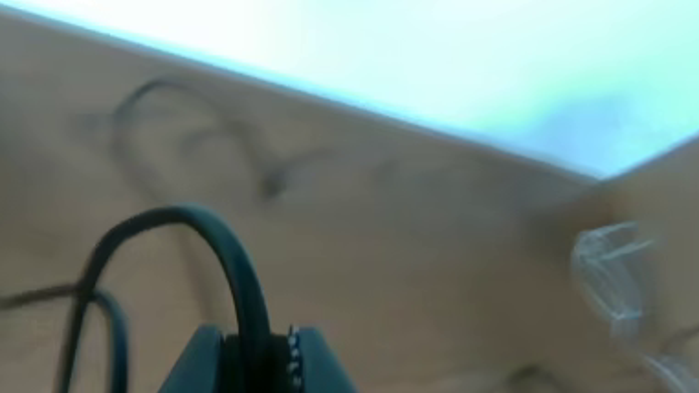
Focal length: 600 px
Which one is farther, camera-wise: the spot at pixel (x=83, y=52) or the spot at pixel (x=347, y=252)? spot at pixel (x=347, y=252)
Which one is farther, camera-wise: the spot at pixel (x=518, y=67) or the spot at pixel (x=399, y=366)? spot at pixel (x=518, y=67)
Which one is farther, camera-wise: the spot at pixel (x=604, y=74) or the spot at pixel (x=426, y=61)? spot at pixel (x=604, y=74)
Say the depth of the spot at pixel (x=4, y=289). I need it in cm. 35.9
